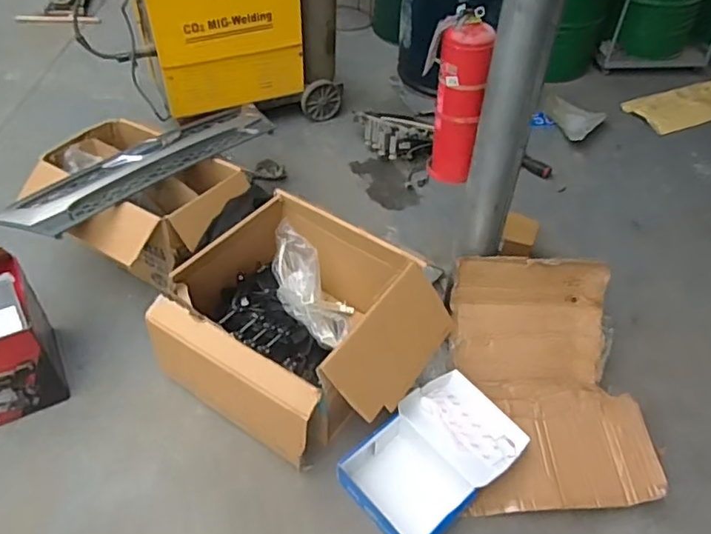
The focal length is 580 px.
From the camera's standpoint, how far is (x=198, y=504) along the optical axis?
143.8 centimetres

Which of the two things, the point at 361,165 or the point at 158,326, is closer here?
the point at 158,326

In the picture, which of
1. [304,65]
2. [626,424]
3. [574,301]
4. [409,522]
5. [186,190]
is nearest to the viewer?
[409,522]

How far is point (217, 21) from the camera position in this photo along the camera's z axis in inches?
90.50

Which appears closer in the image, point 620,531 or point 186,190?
point 620,531

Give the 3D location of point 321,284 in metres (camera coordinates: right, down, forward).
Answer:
(-0.108, 0.054, 1.833)

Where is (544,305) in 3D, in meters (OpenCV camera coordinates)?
(0.559, 0.113, 1.686)

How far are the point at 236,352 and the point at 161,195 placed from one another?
82.6 centimetres

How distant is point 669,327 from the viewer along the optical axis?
1.92 metres

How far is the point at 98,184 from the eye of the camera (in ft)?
5.95

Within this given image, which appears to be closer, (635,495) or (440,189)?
(635,495)

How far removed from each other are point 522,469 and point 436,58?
109.3cm

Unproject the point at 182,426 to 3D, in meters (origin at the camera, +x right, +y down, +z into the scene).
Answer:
(-0.476, 0.439, 1.614)

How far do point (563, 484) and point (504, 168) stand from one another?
826 millimetres

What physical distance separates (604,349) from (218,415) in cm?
112.2

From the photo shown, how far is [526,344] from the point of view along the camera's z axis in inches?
66.53

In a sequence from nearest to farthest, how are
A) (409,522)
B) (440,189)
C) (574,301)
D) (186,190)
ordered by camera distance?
(409,522) < (574,301) < (186,190) < (440,189)

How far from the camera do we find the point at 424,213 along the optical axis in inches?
85.94

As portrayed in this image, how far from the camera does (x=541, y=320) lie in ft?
5.55

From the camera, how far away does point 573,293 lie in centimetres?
168.6

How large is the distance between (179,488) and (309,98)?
1.80m

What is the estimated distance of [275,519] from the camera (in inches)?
55.29

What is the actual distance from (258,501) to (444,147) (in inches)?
40.36
